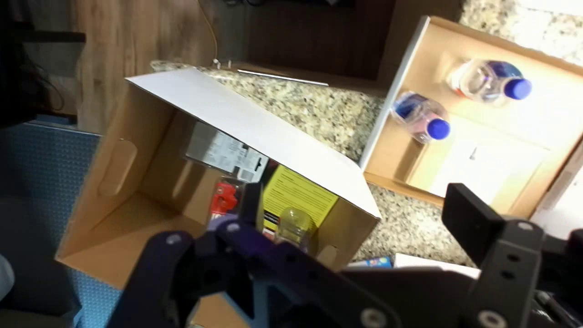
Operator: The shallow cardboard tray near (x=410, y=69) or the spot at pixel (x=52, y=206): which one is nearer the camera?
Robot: The shallow cardboard tray near (x=410, y=69).
